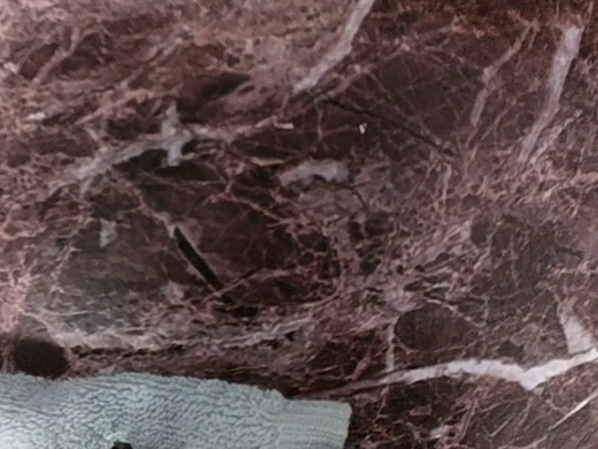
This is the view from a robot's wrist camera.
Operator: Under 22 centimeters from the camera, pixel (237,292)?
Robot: yes
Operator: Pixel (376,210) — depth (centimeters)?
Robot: 10.2 centimeters or so.
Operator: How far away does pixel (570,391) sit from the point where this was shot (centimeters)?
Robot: I'd say 11.2 centimeters.
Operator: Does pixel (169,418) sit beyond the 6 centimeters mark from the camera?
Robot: yes
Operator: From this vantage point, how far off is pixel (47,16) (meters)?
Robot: Maybe 0.091 meters.
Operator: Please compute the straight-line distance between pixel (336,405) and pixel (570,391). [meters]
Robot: I'd say 0.070 meters.
